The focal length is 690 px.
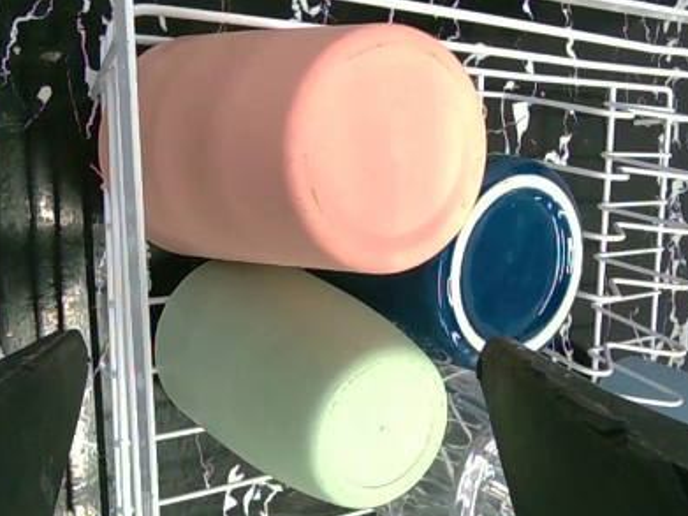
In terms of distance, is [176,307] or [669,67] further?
[669,67]

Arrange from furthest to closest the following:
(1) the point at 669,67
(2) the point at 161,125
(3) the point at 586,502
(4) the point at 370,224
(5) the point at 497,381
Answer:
1. (1) the point at 669,67
2. (2) the point at 161,125
3. (4) the point at 370,224
4. (5) the point at 497,381
5. (3) the point at 586,502

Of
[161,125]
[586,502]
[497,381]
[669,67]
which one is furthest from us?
[669,67]

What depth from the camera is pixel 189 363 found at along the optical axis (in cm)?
25.0

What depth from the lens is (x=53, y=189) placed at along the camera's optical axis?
266mm

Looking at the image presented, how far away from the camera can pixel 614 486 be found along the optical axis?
93mm

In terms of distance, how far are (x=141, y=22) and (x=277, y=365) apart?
16.1 centimetres

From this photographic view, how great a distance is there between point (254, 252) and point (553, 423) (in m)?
0.105

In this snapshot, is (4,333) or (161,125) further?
(4,333)

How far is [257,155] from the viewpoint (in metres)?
0.160

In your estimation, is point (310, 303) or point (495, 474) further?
point (495, 474)

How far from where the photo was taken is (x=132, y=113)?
0.167 metres

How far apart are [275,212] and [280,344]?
65mm

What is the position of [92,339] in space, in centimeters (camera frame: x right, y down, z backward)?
(-10.6, 3.4, -28.1)

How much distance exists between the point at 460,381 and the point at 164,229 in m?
0.141

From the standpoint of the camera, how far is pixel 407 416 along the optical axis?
0.697ft

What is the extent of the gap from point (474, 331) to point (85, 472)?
0.173 metres

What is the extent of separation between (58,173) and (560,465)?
0.225 meters

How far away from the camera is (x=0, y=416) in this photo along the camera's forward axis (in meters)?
0.100

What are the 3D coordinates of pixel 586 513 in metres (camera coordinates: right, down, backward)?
(0.035, 0.037, -0.102)

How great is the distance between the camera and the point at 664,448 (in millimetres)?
89

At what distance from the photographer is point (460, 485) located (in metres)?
0.260

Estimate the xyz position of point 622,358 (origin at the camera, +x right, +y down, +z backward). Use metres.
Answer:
(0.177, 0.064, -0.451)
